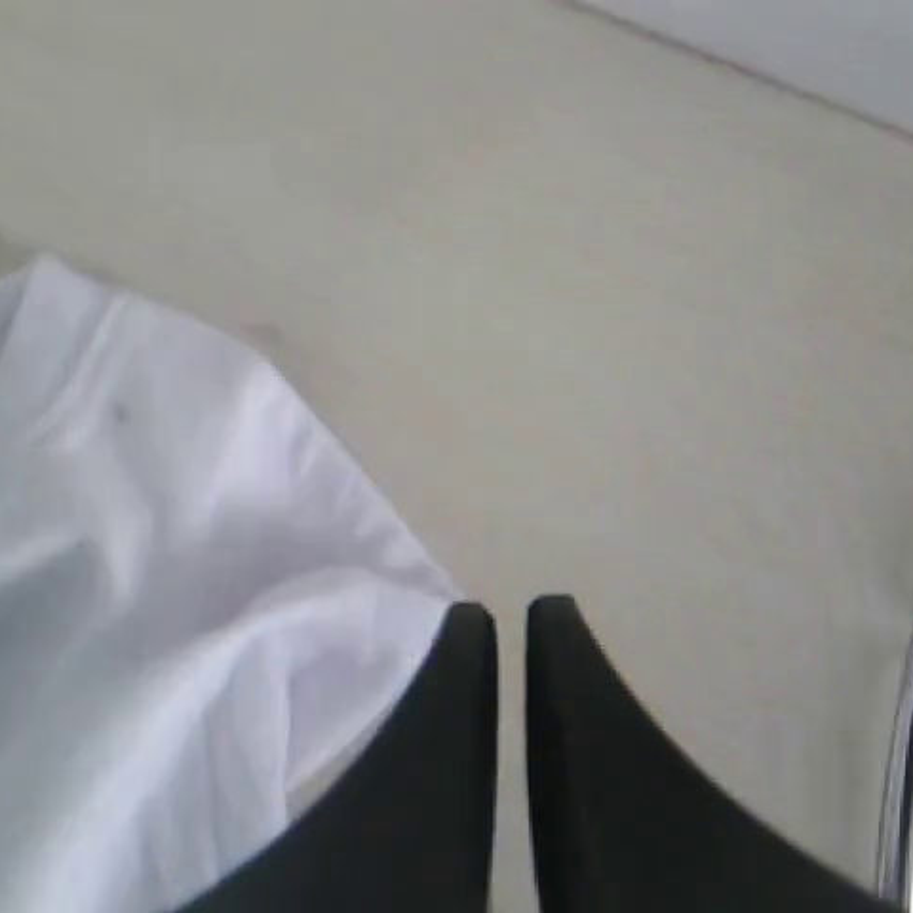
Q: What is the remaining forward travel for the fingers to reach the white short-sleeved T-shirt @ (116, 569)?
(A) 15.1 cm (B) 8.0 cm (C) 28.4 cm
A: B
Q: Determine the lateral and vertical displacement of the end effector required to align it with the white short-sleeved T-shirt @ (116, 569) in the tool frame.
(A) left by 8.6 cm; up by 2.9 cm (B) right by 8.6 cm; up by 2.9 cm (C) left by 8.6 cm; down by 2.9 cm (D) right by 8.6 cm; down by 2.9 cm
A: C
